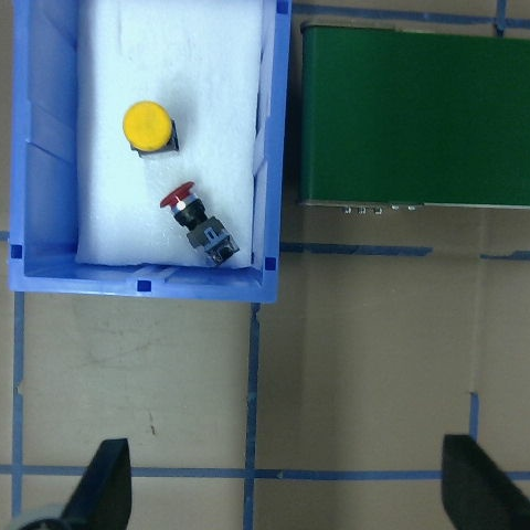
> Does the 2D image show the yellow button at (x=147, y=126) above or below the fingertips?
Above.
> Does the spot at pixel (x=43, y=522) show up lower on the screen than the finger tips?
Yes.
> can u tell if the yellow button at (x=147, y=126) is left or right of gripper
Left.
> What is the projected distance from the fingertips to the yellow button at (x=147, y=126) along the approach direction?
265mm.
